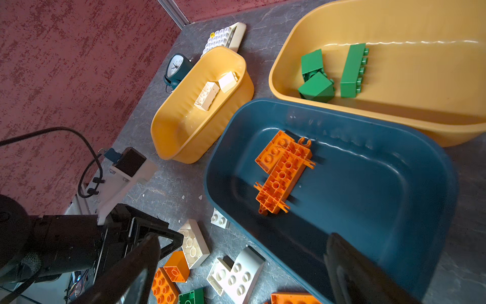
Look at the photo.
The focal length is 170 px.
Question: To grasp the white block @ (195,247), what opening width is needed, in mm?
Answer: Approx. 40 millimetres.

